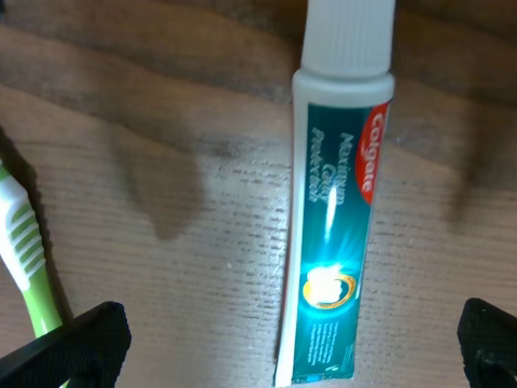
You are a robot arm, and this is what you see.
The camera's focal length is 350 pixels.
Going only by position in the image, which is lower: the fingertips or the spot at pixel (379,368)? The spot at pixel (379,368) is lower in the image.
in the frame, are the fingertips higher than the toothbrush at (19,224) No.
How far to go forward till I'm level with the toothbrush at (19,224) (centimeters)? 1.7 cm forward.
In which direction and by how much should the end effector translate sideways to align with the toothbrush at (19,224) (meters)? 0.077 m to the left, roughly.
